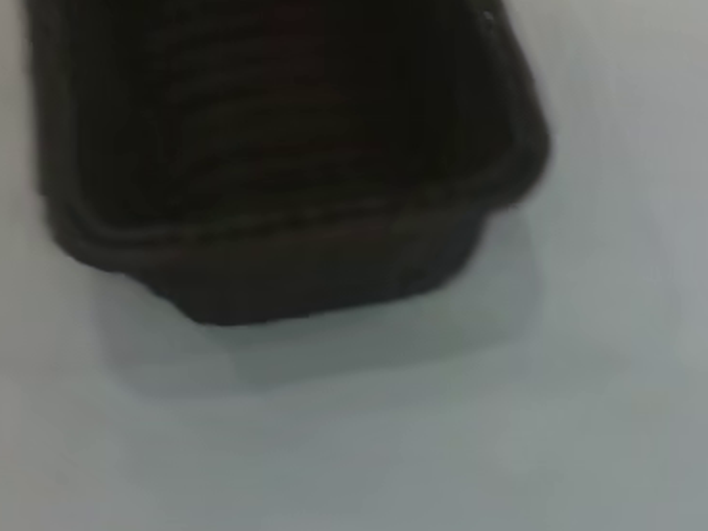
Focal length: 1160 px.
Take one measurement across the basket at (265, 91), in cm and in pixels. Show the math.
Physical size ≈ 19.4 cm
Edges: (33, 107), (540, 107)
Size in pixels = 540 − 33 = 507 px
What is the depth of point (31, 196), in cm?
56.4
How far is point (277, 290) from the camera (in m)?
0.48
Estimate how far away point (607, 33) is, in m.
0.62
